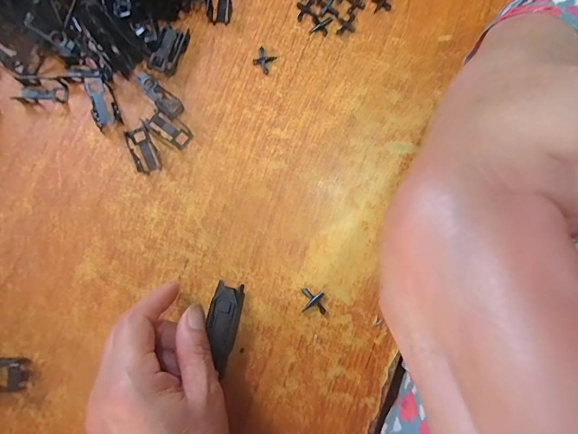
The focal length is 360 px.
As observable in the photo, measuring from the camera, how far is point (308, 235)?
286 millimetres

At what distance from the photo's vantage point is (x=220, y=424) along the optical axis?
0.217 m

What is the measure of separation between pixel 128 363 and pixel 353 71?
10.75 inches

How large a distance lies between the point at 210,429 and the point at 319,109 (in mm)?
242

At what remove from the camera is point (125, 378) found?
0.202 meters

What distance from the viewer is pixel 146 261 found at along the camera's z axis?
0.283 meters

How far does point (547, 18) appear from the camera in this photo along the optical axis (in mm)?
177

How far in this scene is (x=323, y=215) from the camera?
288 millimetres

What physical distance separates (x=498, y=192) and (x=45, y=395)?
329mm

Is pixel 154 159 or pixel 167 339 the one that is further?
pixel 154 159

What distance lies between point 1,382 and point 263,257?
8.29 inches

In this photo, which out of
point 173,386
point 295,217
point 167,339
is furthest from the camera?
point 295,217

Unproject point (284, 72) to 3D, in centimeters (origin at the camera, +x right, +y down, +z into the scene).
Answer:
(-0.4, -12.2, 30.8)

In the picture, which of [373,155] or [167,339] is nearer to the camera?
[167,339]

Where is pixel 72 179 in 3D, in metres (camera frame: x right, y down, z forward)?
(-0.177, -0.031, 0.296)

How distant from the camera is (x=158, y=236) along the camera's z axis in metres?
0.286

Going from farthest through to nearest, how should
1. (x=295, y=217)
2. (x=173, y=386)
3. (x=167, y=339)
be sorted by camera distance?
(x=295, y=217), (x=167, y=339), (x=173, y=386)

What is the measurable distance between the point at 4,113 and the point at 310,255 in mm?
284

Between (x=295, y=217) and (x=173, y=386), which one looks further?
(x=295, y=217)

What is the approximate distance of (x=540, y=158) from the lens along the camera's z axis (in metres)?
0.068

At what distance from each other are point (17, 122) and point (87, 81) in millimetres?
68

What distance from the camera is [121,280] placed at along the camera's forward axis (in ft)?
0.926

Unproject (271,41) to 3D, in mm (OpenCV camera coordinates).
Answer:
(-15, -152, 313)
